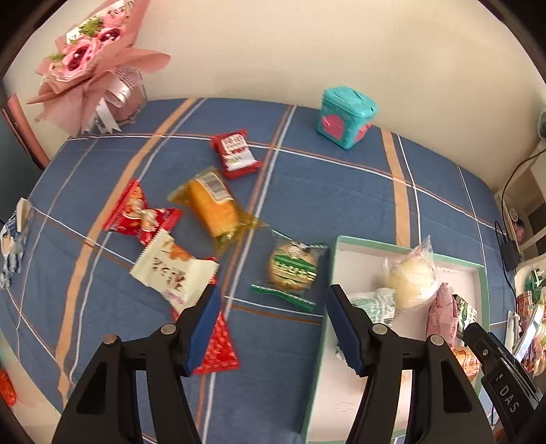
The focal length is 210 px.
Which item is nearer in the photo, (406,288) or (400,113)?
(406,288)

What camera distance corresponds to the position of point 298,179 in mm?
284

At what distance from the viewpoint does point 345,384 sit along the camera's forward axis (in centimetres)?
17.4

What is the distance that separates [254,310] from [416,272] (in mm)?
178

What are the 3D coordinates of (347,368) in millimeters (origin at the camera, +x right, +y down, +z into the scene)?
(82, 145, 183)

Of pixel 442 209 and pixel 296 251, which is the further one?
pixel 442 209

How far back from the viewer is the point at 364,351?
0.211 ft

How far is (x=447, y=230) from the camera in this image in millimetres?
265

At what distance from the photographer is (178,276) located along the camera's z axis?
189 millimetres

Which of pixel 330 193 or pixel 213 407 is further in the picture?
pixel 330 193

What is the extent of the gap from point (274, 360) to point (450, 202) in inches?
16.08

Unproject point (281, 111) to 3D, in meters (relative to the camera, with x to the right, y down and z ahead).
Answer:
(0.018, -0.243, 0.362)

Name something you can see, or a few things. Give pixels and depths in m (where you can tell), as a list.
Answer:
- orange cake (213, 205): 0.218 m
- pink bouquet (89, 58)
- white packet (174, 270): 0.192 m
- red triangular packet (218, 345): 0.185 m
- green cookie pack (293, 268): 0.211 m

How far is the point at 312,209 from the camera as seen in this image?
0.264 meters

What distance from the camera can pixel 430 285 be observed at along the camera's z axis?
0.177 meters

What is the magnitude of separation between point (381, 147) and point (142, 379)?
0.521 metres

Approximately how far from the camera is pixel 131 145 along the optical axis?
1.029ft

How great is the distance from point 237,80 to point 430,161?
0.467m
